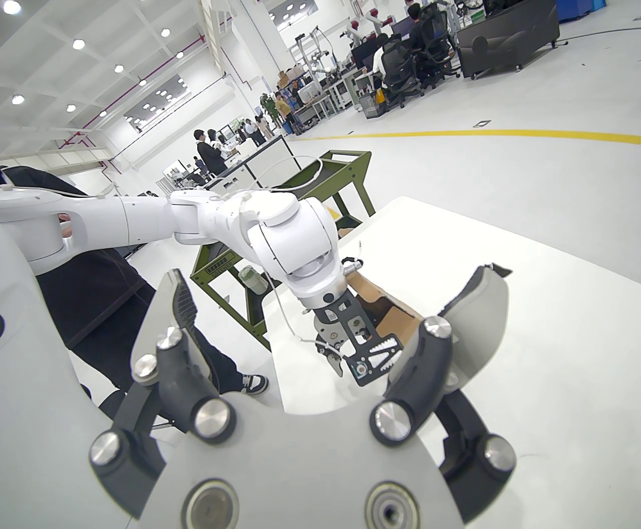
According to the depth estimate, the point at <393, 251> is 0.64 m from the camera.
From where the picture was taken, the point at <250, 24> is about 4.89 m away.
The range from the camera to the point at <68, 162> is 4.72 m.
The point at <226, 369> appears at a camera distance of 1.13 m.
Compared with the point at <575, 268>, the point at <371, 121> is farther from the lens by 3.70 m.
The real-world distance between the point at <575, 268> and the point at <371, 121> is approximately 4.38 m.
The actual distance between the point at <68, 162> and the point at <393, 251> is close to 7.08 m.
